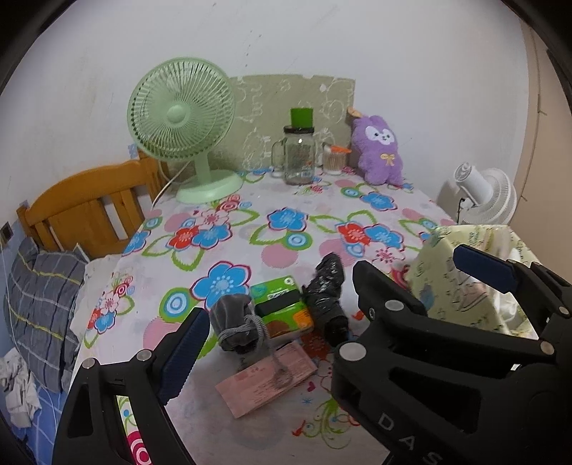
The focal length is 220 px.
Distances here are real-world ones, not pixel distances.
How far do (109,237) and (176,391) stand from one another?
2.787 ft

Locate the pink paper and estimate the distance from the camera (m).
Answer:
(266,383), 0.173 m

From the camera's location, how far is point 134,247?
0.34 metres

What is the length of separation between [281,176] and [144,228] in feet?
1.19

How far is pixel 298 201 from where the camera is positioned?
1.479 ft

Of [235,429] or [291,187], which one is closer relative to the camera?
[235,429]

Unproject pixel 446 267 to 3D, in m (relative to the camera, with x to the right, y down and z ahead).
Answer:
(0.159, 0.018, 0.179)

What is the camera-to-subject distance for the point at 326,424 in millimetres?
148

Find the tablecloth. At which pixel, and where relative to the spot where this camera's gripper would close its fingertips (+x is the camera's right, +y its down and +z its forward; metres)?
(250,258), offset (-0.056, -0.023, 0.189)

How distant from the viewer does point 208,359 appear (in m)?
0.20

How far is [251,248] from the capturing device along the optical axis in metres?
0.34

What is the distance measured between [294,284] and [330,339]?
3.11 inches

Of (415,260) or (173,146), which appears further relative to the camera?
(173,146)

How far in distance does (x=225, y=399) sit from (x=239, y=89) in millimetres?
639

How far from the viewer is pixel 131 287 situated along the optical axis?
0.879 feet

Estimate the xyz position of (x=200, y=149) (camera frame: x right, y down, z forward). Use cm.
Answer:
(-17.4, -19.8, 37.6)

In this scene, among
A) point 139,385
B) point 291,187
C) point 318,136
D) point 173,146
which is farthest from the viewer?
point 318,136

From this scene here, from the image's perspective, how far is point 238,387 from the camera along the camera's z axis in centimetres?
16.9

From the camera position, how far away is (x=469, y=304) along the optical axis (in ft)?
0.47
